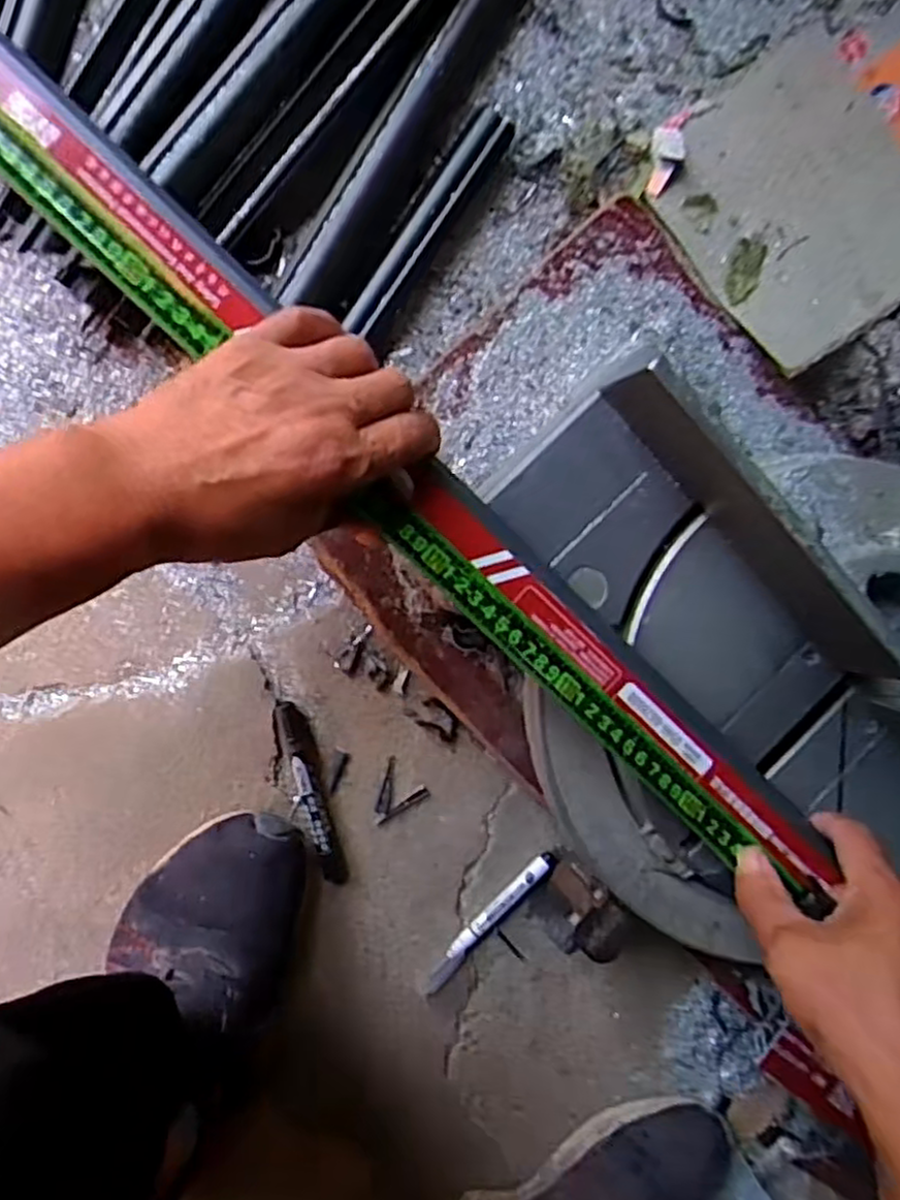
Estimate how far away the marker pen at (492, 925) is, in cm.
56.3
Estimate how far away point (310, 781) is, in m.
0.522
